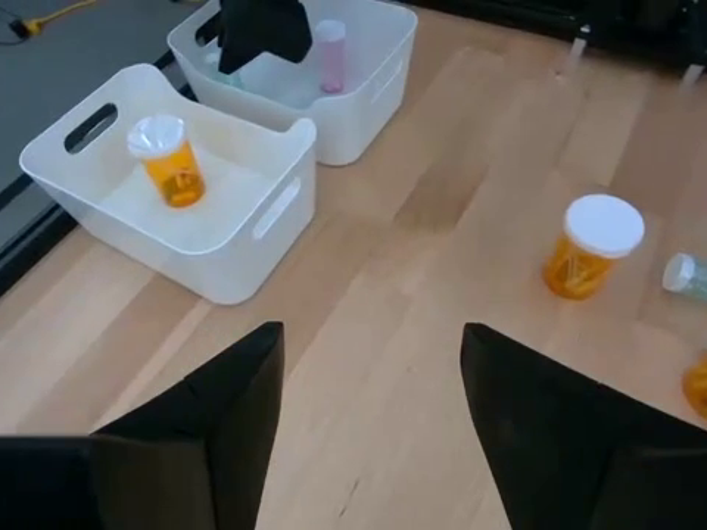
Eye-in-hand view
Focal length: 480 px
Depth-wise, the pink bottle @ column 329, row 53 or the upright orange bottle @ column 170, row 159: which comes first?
The upright orange bottle.
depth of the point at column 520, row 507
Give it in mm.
Around 80 mm.
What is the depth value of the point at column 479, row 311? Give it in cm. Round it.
The point at column 479, row 311 sits about 35 cm away.
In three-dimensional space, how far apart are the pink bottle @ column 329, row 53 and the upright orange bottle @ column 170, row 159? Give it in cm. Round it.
19 cm or so.
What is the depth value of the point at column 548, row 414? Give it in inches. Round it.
Roughly 3 in from the viewpoint.
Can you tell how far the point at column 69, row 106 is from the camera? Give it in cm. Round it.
197 cm, roughly.
